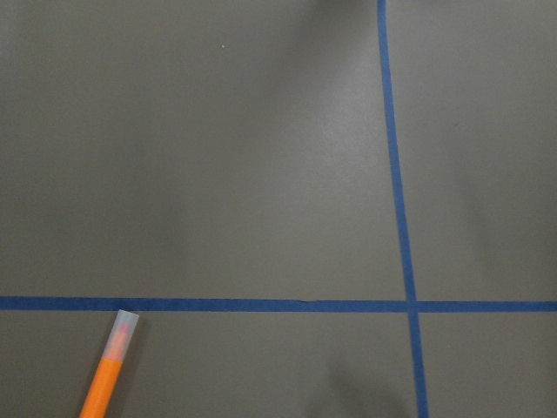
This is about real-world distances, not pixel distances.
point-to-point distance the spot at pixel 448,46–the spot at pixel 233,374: 38.2 centimeters.
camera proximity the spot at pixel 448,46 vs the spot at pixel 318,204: The spot at pixel 318,204.
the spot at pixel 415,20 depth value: 42.3 centimeters.
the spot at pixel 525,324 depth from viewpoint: 35.6 centimeters.
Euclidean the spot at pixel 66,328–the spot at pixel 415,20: 43.4 centimeters.
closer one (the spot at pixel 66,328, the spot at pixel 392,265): The spot at pixel 66,328.
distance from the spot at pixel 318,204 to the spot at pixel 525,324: 21.1 centimeters.
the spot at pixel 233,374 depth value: 30.9 centimeters.
